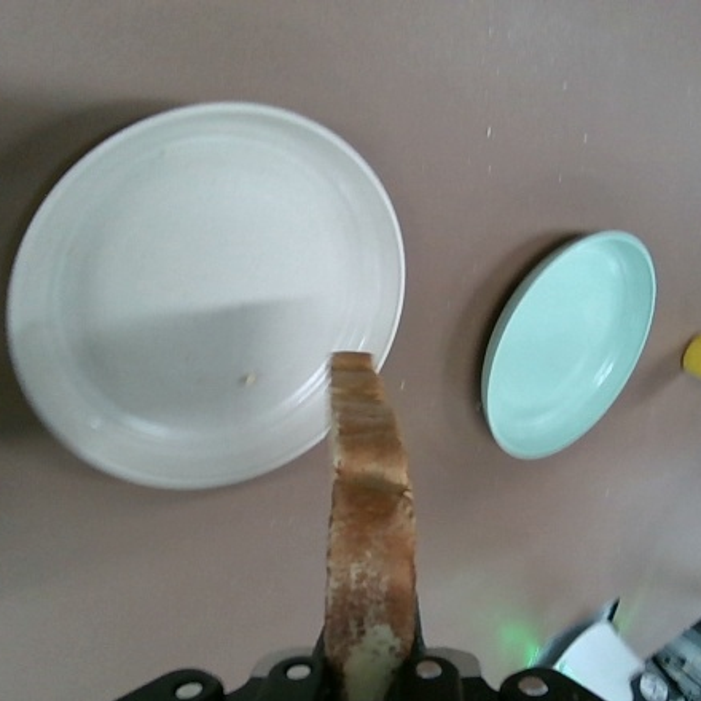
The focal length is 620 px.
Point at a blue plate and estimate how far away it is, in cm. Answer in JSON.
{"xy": [574, 325], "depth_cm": 53.3}
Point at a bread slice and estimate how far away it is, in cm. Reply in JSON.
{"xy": [372, 532], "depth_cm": 11.9}
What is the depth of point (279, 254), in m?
0.33
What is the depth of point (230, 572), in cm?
42.3
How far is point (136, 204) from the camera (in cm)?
27.4
